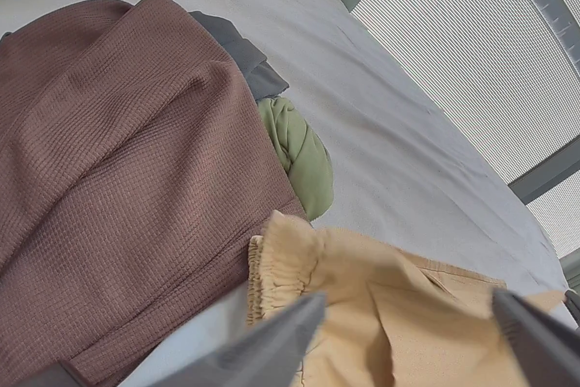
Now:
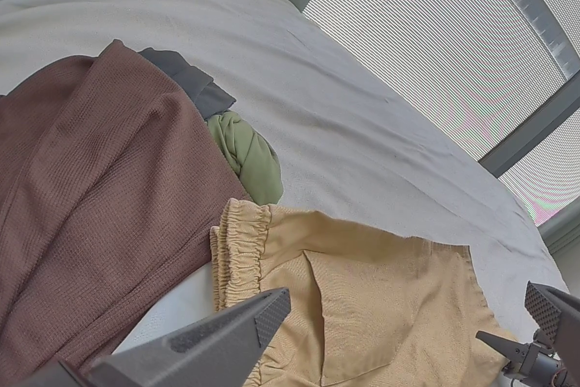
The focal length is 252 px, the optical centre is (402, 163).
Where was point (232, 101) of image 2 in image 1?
[285, 86]
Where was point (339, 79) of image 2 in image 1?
[386, 83]
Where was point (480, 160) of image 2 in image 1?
[509, 185]
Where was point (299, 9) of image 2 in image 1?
[348, 9]
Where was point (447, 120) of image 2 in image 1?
[482, 139]
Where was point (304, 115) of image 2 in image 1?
[354, 115]
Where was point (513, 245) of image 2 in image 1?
[540, 278]
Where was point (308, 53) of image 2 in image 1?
[357, 52]
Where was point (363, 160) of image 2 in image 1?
[409, 171]
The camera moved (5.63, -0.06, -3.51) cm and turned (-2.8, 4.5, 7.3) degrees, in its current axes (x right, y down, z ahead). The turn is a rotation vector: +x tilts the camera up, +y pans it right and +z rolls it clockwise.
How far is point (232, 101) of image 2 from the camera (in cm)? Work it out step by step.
Match in image 1: (285, 86)
Lens distortion: too large to triangulate
Depth by eye: about 28.3 cm
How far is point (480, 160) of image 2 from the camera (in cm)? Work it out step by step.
Match in image 1: (509, 185)
Lens distortion: small
Without the rotation = (509, 185) rotated by (2.8, -4.5, -7.3) degrees = (487, 160)
Parallax in x = 487 - 480 = 7 px, too small to triangulate
Depth by eye: about 159.1 cm
